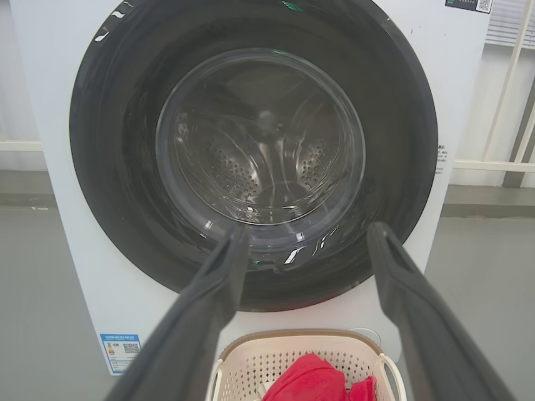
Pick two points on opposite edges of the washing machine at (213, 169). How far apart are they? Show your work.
Actual size ≈ 62.0 cm
Endpoints: (49, 169), (451, 169)
Size in pixels = 451 - 49 = 402 px
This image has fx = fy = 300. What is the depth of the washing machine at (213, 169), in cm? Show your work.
Distance = focal length × actual size / size in pixels = 300 × 62.0 / 402 = 46.3 cm
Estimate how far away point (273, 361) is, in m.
0.60
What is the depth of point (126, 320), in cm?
55.5
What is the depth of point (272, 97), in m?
0.46
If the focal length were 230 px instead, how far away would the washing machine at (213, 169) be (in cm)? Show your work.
Distance = focal length × actual size / size in pixels = 230 × 62.0 / 402 = 35.5 cm
